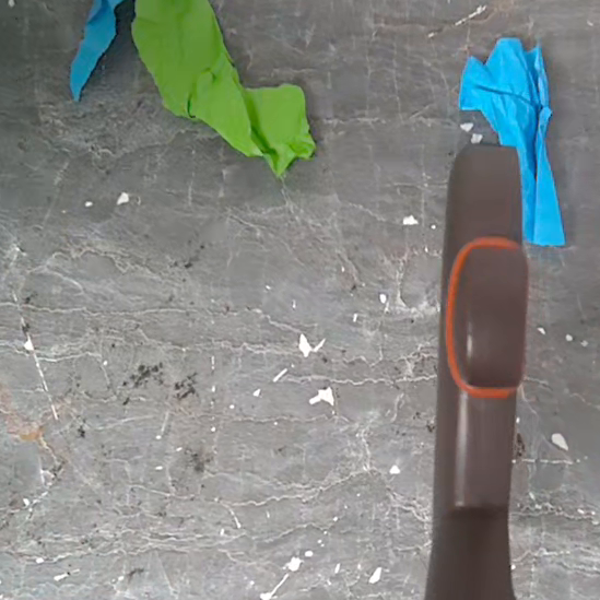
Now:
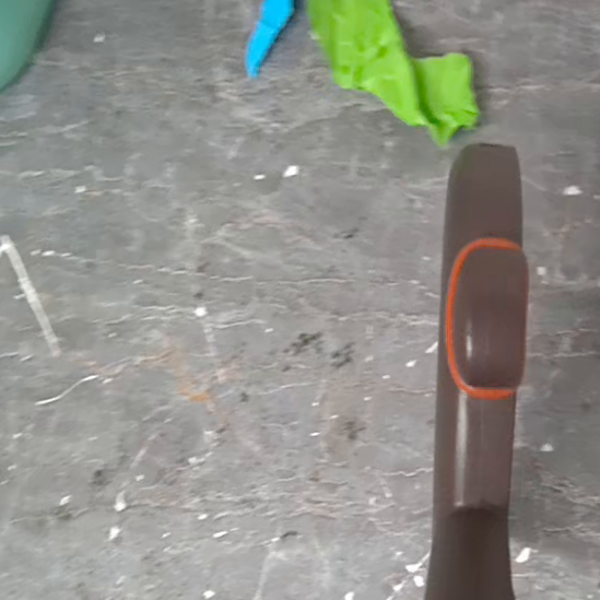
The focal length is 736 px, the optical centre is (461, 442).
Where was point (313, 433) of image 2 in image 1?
[157, 467]
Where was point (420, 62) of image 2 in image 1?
[254, 92]
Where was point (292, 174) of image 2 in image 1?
[124, 201]
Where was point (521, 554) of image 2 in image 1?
[375, 574]
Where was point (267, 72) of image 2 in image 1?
[92, 95]
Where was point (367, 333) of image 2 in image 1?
[211, 364]
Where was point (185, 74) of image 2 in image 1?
[1, 95]
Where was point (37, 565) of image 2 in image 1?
out of view
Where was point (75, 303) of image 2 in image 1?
out of view
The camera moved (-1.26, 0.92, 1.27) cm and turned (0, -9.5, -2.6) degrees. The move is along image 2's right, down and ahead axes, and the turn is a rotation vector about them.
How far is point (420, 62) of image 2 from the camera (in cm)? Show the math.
In image 1: (254, 92)
Lens distortion: small, but non-square pixels can throw off triangulation
Depth by eye ≈ 34.4 cm
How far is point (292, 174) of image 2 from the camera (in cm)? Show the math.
In image 1: (124, 201)
Lens distortion: small, but non-square pixels can throw off triangulation
Depth by eye ≈ 36.1 cm
